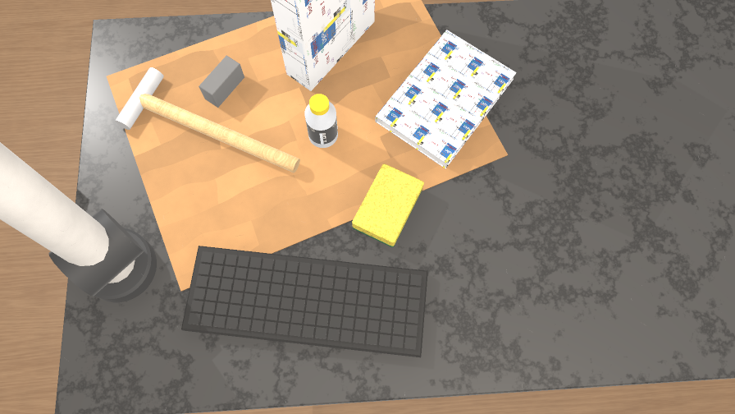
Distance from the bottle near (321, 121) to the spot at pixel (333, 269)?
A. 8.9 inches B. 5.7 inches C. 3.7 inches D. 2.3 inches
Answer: A
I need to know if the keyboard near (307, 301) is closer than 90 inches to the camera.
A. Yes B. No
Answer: A
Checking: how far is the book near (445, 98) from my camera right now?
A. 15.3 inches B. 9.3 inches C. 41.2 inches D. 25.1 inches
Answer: C
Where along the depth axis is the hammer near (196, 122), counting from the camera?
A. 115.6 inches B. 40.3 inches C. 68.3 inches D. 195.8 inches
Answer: B
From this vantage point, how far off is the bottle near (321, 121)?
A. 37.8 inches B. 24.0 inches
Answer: A
